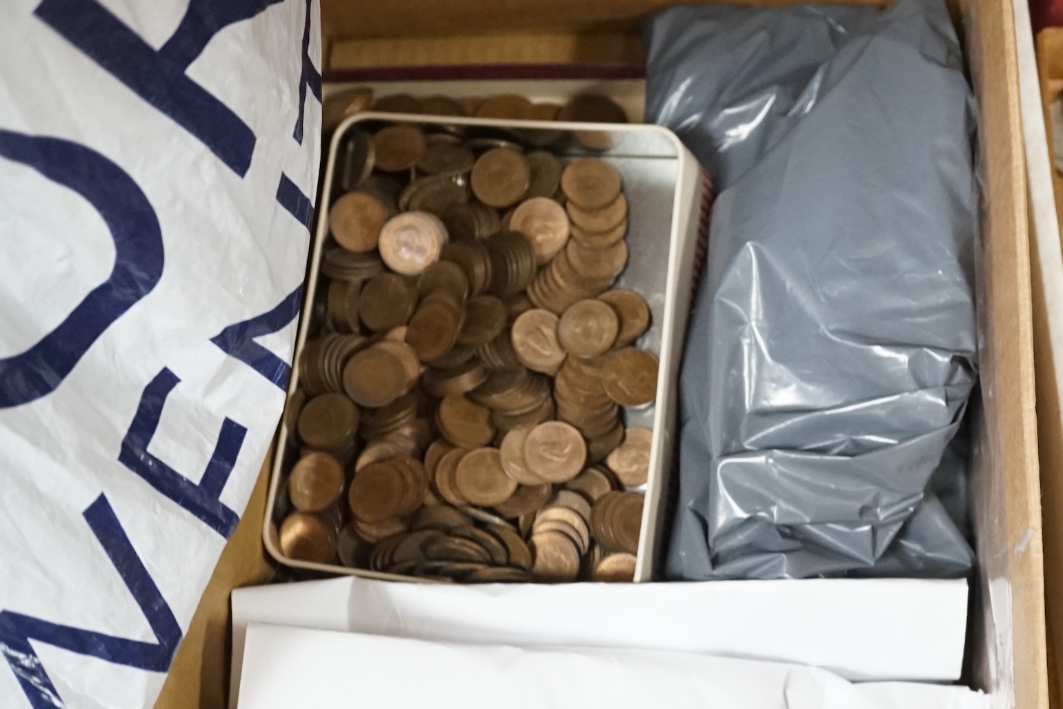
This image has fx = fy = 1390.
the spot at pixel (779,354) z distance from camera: 0.44 meters
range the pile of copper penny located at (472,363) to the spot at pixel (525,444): 0.03 meters
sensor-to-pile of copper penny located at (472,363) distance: 0.49 meters
